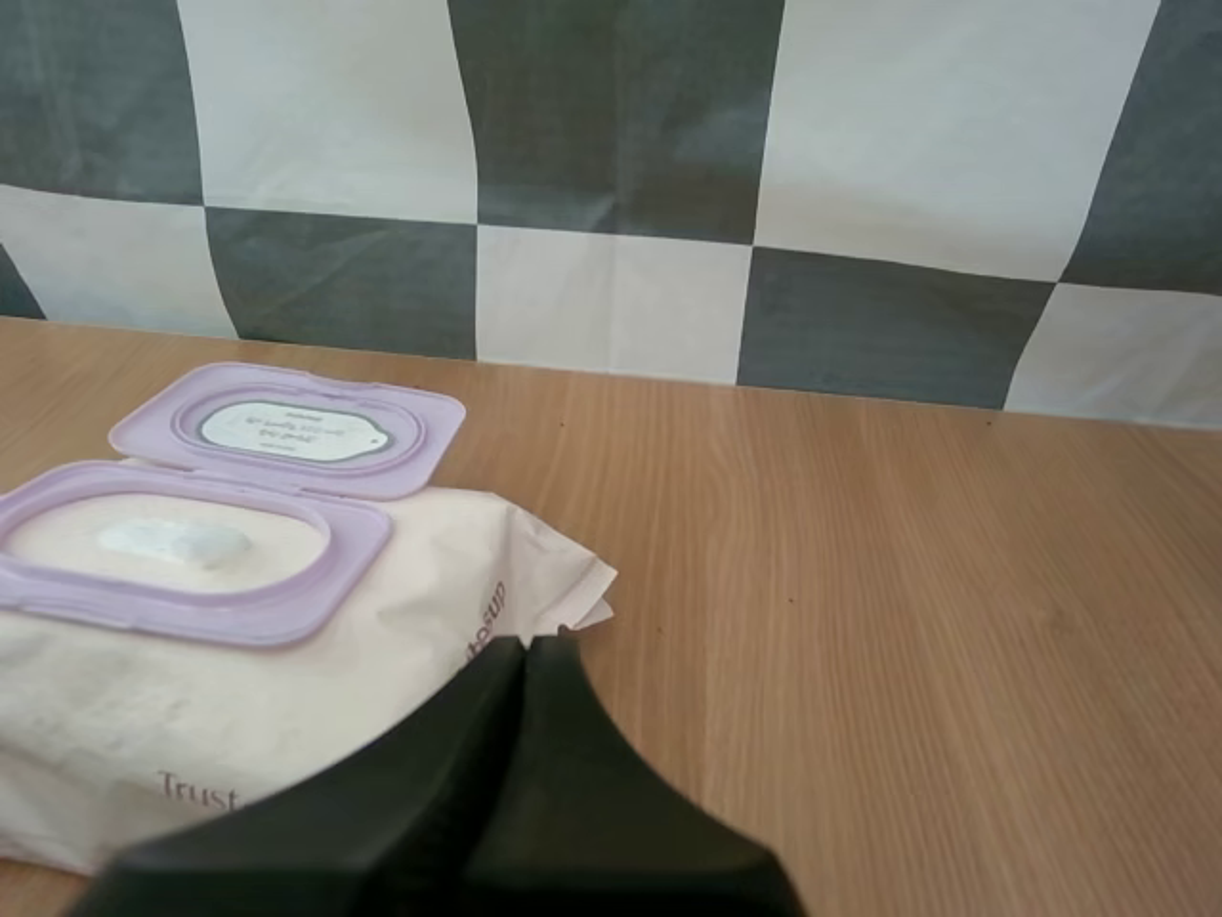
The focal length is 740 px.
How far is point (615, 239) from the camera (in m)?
0.41
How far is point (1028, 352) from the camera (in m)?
0.40
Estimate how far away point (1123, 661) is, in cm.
27.6
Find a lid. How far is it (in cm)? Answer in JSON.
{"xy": [256, 425], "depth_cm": 26.3}
